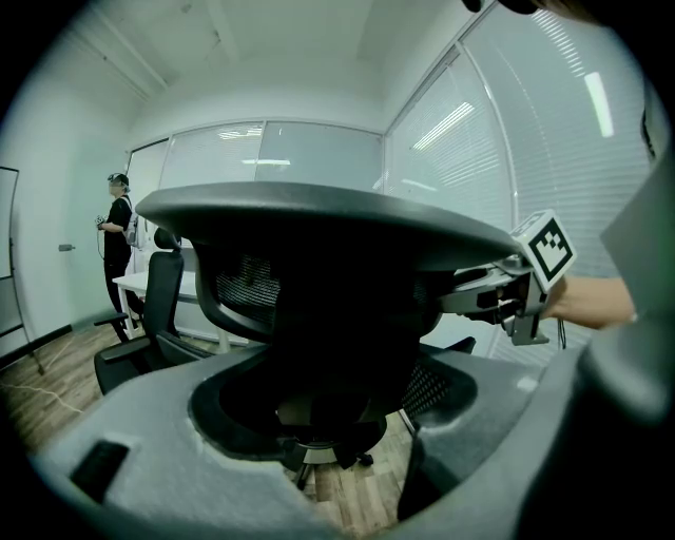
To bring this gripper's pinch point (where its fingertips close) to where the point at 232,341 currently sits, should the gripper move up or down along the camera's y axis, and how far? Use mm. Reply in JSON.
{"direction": "down", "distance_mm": 757}

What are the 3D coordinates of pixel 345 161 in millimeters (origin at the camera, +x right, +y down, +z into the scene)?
(81, -1055, 1430)

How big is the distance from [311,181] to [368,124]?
919mm

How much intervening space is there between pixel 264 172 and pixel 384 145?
1276mm

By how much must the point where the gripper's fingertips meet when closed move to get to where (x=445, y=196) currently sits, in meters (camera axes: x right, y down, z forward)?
(0.573, -0.431, 0.610)

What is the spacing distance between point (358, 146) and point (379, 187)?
50.0 centimetres

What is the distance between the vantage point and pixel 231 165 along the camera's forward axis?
49.19 inches

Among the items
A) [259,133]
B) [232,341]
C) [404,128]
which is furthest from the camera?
[232,341]

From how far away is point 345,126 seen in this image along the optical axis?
1.362m

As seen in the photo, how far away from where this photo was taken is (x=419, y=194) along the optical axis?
94.0cm

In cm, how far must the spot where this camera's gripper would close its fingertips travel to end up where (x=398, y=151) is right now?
159.1

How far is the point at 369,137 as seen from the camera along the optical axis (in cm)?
143.0

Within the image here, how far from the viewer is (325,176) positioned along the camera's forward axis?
1.420 metres

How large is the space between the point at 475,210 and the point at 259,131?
1.931 metres

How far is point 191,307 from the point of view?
137.0 centimetres

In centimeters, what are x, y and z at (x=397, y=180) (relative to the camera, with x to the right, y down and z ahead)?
(50.8, -73.4, 121.5)

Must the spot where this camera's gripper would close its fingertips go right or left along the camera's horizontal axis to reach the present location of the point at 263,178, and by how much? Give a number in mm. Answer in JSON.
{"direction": "left", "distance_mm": 715}

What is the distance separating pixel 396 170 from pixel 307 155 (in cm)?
85.5

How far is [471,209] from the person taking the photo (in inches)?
22.22

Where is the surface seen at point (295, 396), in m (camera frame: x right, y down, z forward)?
(-0.022, 0.070, 0.071)

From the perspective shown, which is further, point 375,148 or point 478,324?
point 375,148

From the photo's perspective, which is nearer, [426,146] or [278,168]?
[426,146]

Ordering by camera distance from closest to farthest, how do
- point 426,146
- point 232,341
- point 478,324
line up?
point 478,324
point 426,146
point 232,341

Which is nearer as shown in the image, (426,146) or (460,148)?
(460,148)

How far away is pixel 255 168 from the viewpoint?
4.259 ft

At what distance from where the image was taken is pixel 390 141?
4.236 feet

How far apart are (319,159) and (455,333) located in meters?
1.736
